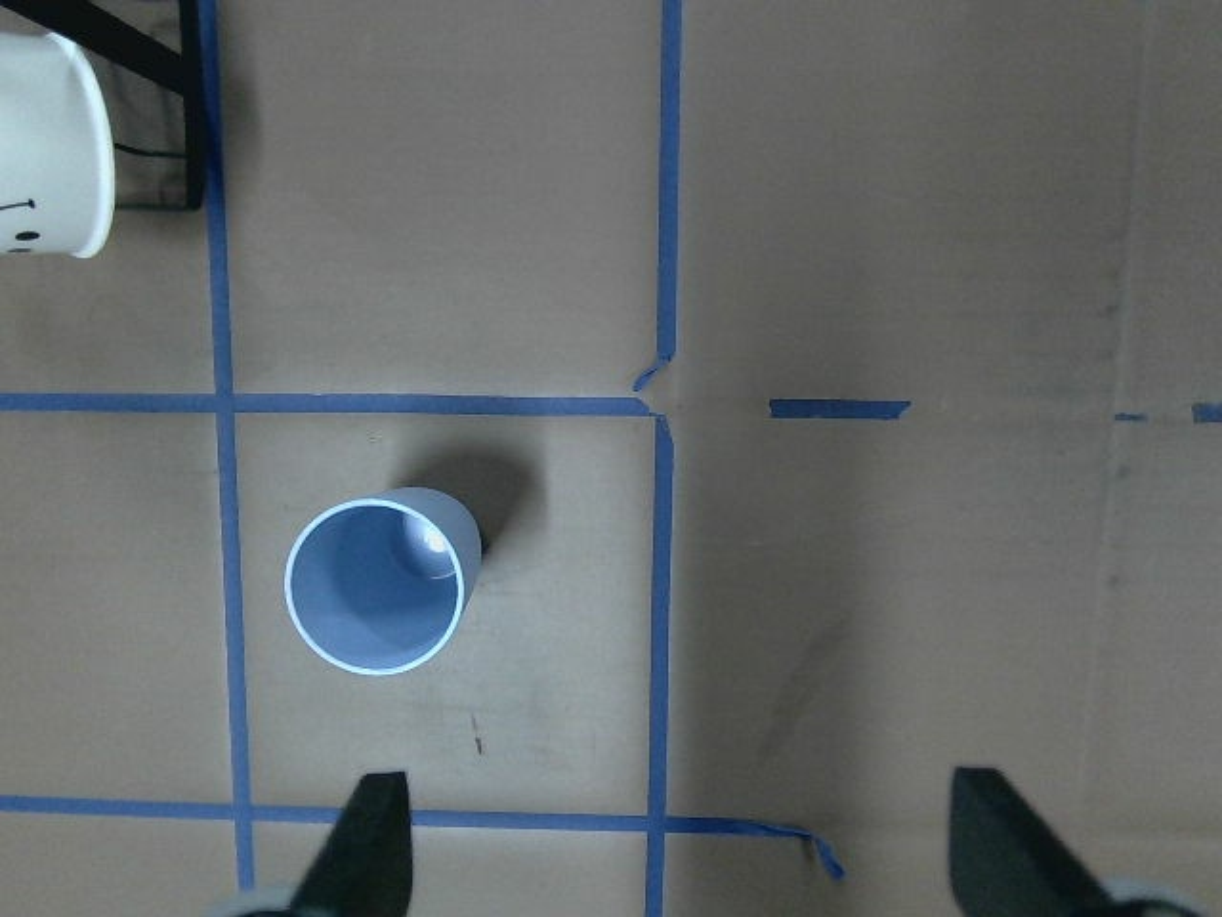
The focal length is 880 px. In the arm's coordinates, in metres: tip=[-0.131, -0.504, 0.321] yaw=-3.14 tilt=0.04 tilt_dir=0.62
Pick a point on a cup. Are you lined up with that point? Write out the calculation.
Cup: at (384, 568)
Going straight down, the gripper lands at: (660, 489)
Offset right in the image ≈ -0.151 m
Offset up in the image ≈ -0.042 m
Image right, in the arm's axes = (cos(yaw), sin(yaw)) = (cos(-3.14), sin(-3.14)) = (-1.000, -0.002)
Image up, in the arm's axes = (-sin(yaw), cos(yaw)) = (0.002, -1.000)
Move = offset right × image right + offset up × image up = -0.151 × (-1.000, -0.002) + (-0.042) × (0.002, -1.000) = (0.151, 0.042) m
Target = tip + move = (-0.131, -0.504) + (0.151, 0.042) = (0.020, -0.462) m
Length of the move = √(0.151² + 0.042²) = 0.157 m
Lined up (within 0.02 m)? 0.157 ≥ 0.02, so no
